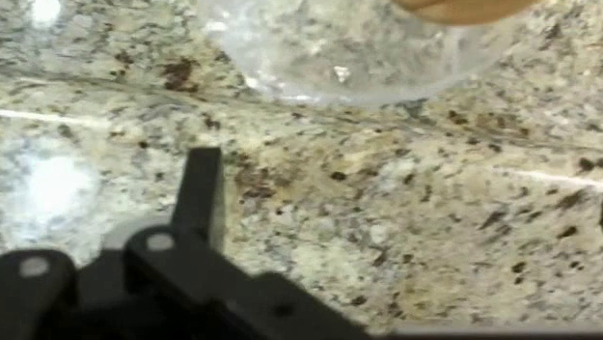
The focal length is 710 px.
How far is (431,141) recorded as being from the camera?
34.7 cm

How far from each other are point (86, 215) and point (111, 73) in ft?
0.237

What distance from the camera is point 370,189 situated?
350mm

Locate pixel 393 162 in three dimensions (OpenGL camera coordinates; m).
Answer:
(0.044, 0.004, -0.340)

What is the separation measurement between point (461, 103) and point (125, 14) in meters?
0.196

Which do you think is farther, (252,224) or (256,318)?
(252,224)

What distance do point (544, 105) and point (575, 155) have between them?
0.196 ft

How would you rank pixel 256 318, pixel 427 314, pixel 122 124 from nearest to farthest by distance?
pixel 256 318 < pixel 122 124 < pixel 427 314

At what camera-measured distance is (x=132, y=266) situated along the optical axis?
113 millimetres

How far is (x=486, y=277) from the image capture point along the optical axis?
0.400 metres

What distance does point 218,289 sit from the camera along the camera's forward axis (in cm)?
9.9

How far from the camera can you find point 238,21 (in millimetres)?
242

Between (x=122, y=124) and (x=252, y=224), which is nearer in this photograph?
(x=122, y=124)

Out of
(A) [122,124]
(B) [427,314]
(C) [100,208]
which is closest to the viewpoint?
(A) [122,124]

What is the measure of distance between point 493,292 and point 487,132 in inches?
3.70

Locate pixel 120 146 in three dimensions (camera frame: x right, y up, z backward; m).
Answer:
(-0.084, 0.011, -0.325)

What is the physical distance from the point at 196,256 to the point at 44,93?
233 millimetres

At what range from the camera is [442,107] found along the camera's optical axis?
0.389 metres

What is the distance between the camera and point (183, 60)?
1.233 feet

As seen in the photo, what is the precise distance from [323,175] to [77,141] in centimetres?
11.6

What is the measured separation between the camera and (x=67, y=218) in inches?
14.03

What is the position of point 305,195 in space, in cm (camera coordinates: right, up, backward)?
(0.2, -1.2, -35.1)

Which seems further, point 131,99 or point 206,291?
point 131,99
